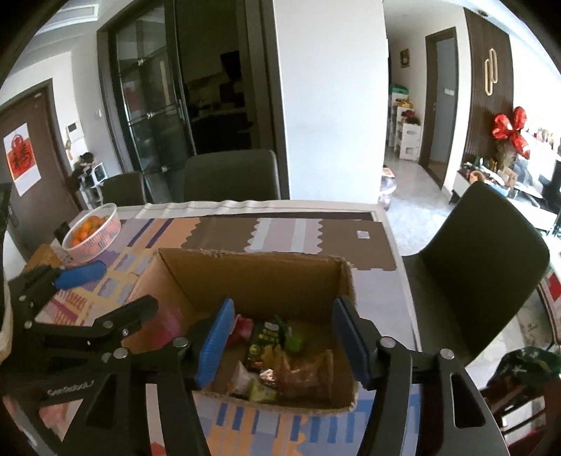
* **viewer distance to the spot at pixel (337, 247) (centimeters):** 44.3
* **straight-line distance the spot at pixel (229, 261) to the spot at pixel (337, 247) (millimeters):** 271
